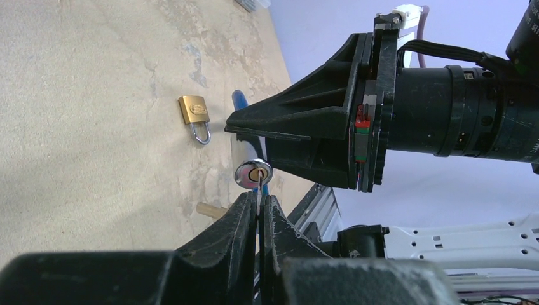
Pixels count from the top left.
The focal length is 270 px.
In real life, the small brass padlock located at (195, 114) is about 5.8cm long.
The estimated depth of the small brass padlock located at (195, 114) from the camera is 31.3cm.
